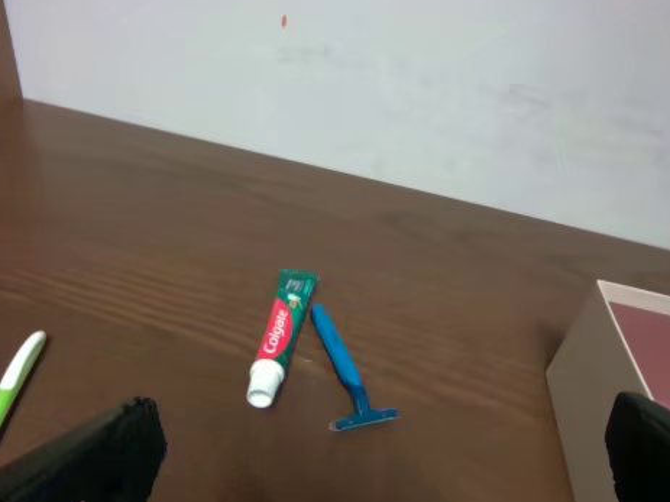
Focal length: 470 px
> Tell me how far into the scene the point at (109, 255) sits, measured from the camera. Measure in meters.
The range from the camera to the point at (109, 255) is 0.406 meters.
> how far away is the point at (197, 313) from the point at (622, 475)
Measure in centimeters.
The segment joining the point at (622, 475) and the point at (197, 313) has a length of 32.0 centimeters.
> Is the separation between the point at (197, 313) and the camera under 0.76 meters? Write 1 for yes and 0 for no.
1
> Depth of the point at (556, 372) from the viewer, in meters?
Seen from the camera, the point at (556, 372) lies at a depth of 0.329 meters.
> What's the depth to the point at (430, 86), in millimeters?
The z-distance from the camera to the point at (430, 86) is 545 millimeters.
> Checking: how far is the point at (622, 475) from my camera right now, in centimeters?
The range from the camera to the point at (622, 475) is 8.3 centimeters.
